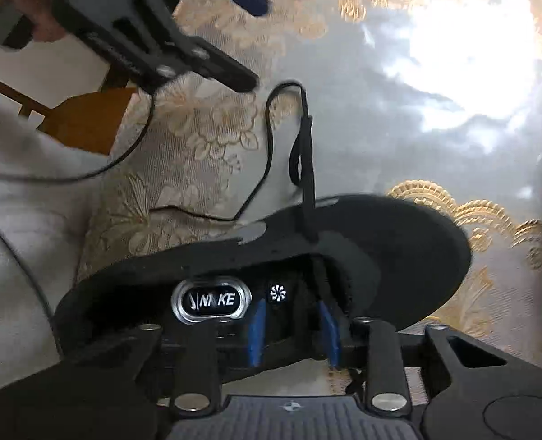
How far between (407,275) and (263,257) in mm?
87

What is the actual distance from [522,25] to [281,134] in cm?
29.5

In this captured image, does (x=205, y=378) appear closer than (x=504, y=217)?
Yes

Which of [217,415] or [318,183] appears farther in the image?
[318,183]

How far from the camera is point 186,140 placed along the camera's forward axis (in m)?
0.301

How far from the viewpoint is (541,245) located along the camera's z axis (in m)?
0.219

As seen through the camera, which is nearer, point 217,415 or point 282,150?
point 217,415

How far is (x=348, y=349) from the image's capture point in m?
0.084

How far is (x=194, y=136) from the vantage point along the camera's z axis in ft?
0.985

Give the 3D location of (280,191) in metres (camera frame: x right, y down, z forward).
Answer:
(0.008, -0.023, 0.275)

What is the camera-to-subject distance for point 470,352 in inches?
2.71

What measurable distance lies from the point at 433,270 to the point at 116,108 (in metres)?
0.733

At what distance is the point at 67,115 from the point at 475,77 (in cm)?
88.3

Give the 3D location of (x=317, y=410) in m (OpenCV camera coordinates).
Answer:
(0.008, 0.034, 0.053)

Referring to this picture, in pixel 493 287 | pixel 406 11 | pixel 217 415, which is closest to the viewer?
pixel 217 415

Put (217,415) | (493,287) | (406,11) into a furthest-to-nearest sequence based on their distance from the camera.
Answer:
(406,11) → (493,287) → (217,415)

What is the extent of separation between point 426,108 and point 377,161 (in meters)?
0.067

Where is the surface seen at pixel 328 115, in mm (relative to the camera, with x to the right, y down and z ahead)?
(48, -89, 275)

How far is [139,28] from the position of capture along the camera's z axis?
0.142m

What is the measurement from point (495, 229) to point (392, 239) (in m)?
0.118

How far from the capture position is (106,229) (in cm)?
31.1

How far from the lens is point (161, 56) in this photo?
154 mm

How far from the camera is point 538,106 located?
0.759ft
